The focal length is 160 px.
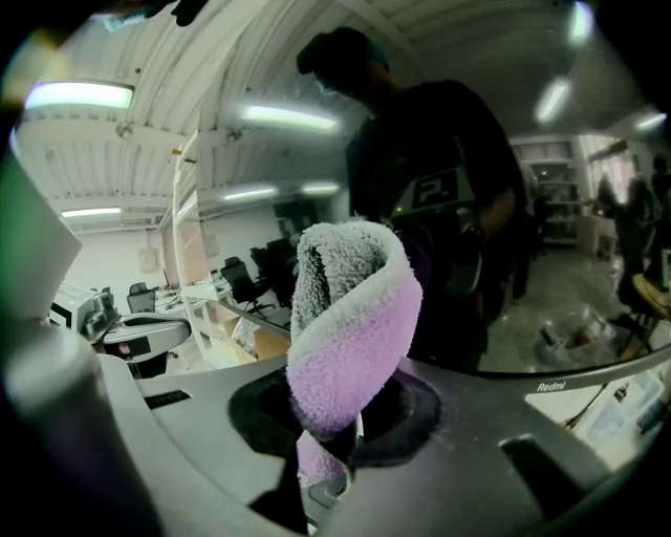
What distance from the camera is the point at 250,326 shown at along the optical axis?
516 mm

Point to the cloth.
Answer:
[346, 325]
